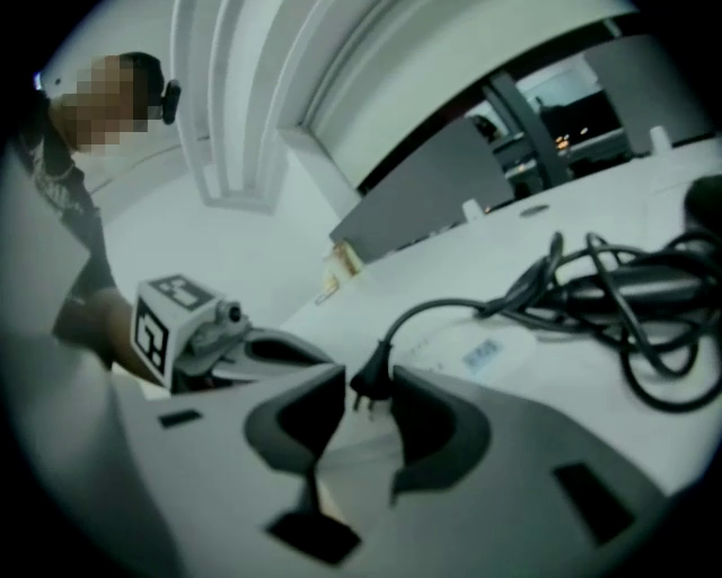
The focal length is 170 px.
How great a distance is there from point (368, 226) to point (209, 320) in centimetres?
64.8

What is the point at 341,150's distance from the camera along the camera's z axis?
0.841 meters

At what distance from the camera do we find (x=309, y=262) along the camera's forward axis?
1.531m

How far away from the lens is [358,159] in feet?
2.692

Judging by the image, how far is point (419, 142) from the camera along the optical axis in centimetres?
69.9

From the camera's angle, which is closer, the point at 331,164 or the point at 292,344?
the point at 292,344

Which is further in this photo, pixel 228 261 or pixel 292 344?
pixel 228 261

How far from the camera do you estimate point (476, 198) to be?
374 mm

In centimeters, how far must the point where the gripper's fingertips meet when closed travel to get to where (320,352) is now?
7.1

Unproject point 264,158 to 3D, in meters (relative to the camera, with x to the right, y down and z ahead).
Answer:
(-0.786, -0.978, 1.013)

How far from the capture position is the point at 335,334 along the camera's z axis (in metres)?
0.347

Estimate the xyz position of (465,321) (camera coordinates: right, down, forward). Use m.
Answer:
(0.103, 0.037, 0.160)

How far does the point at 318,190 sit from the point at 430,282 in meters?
0.864

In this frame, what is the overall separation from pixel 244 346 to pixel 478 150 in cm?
56.6

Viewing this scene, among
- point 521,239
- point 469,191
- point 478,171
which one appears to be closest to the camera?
point 521,239

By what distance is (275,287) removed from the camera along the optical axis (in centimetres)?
137.0

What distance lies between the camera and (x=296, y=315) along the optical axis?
2.840ft

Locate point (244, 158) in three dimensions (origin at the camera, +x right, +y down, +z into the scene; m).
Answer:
(-0.968, -1.005, 0.985)

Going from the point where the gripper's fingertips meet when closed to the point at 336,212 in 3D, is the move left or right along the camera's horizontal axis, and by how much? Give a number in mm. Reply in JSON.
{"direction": "left", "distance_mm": 158}

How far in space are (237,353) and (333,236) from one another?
2.734ft

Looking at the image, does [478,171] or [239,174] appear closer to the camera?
[478,171]

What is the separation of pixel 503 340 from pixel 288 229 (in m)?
1.642

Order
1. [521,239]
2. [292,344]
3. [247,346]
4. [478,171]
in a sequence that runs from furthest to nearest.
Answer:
1. [478,171]
2. [521,239]
3. [292,344]
4. [247,346]

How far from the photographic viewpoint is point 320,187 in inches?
33.86

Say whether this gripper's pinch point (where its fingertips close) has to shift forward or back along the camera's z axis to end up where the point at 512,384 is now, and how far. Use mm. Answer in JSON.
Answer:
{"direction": "back", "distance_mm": 25}

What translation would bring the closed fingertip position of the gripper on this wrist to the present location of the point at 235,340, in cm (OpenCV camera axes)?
(-12.4, 0.2, 3.4)

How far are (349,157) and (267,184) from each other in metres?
0.825
